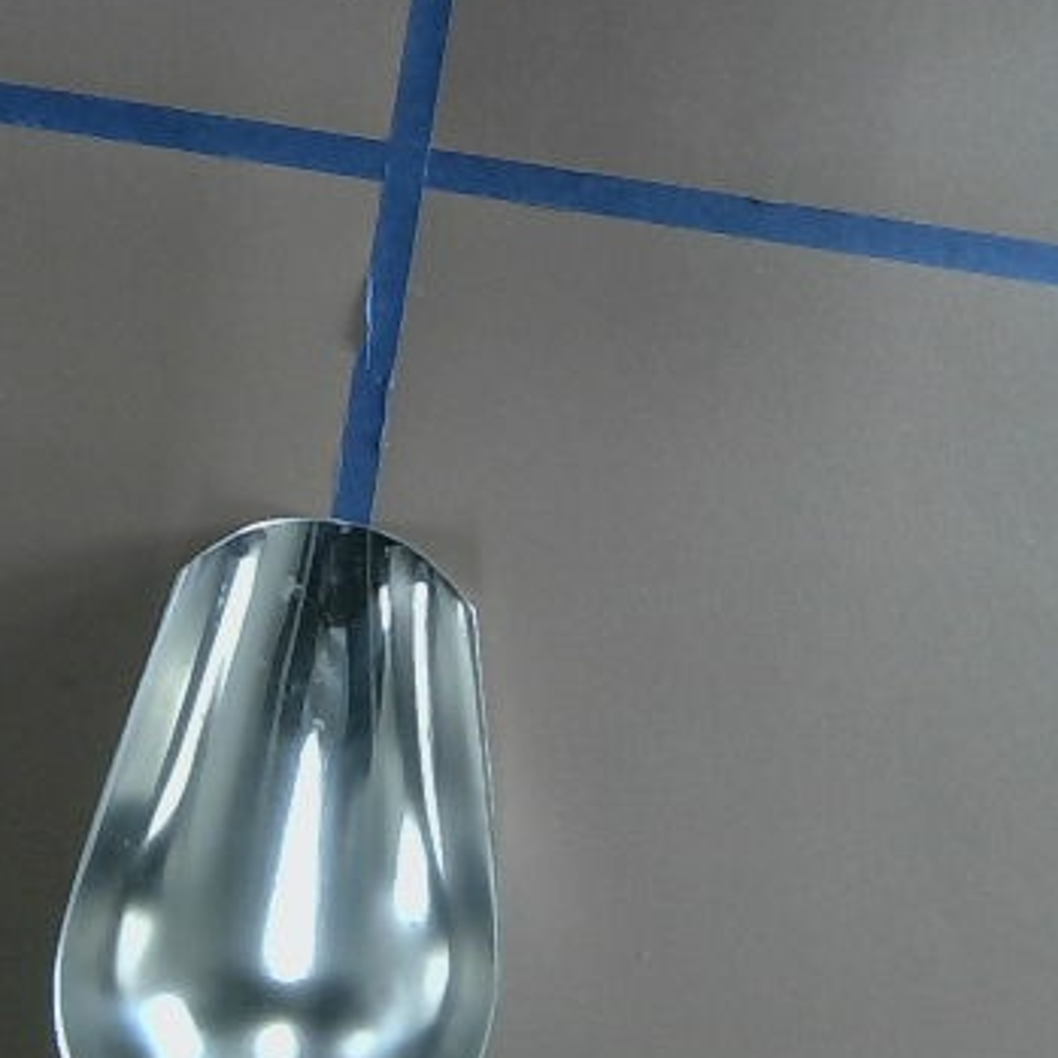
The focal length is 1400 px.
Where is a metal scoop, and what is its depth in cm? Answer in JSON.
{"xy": [277, 941], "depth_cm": 31.7}
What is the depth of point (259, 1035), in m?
0.316
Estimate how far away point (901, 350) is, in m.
0.346
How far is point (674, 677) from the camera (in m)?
0.346
